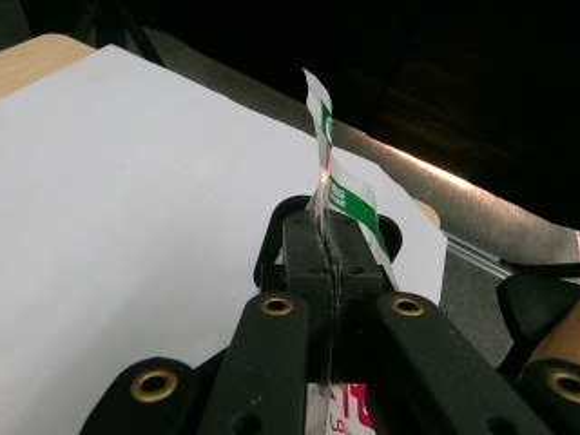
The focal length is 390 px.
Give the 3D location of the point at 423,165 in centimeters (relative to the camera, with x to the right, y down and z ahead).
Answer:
(54.5, -21.2, 162.2)

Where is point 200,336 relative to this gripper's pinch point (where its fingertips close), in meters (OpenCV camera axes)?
(-0.078, 0.086, 0.195)

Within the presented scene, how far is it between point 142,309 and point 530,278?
1.324 feet

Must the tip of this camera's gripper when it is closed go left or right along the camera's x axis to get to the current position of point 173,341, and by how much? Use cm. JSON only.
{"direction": "left", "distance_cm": 9.8}

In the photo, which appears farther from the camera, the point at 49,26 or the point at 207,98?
the point at 49,26

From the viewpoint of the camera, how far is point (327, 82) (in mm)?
1399

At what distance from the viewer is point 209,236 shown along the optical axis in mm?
371

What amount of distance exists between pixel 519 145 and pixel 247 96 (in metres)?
1.00

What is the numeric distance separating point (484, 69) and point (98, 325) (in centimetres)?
121.0

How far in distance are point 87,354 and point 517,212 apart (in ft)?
5.56

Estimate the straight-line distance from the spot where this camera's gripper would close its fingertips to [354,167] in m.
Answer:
0.39

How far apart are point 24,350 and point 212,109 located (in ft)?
1.09

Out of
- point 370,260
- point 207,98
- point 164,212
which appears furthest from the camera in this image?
point 207,98

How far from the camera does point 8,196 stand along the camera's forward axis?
343 mm

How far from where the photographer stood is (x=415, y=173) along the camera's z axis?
1.58m

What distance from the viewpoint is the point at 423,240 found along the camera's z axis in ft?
1.43

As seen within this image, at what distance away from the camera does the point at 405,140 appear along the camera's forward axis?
4.576 ft

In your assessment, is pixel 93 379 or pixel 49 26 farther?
pixel 49 26

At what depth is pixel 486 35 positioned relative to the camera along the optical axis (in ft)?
3.55

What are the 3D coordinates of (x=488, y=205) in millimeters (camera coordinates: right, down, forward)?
(787, -47, 1571)

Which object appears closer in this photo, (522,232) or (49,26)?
(49,26)

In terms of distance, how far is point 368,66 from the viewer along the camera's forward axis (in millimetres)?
1290

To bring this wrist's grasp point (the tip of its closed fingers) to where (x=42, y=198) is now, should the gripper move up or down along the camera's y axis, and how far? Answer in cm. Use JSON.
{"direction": "up", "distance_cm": 2.5}

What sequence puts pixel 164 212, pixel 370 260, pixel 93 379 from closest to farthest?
1. pixel 370 260
2. pixel 93 379
3. pixel 164 212

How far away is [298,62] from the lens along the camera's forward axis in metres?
1.41

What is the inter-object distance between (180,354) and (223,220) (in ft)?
0.45

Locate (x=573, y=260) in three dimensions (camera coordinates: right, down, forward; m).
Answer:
(1.069, 0.161, 1.492)
